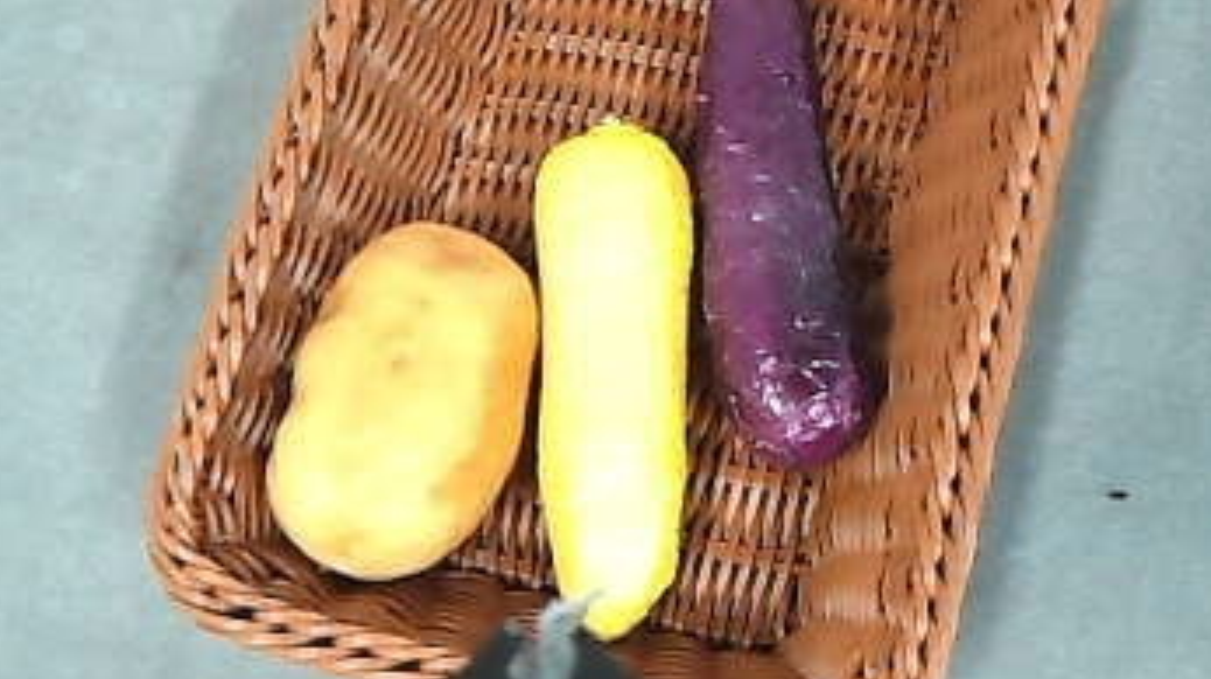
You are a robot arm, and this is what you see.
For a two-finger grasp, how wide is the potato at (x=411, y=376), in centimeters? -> 5.7 centimeters wide.
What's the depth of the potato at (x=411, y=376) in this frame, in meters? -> 0.384 meters or so.
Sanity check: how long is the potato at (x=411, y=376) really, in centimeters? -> That's around 9.1 centimeters.
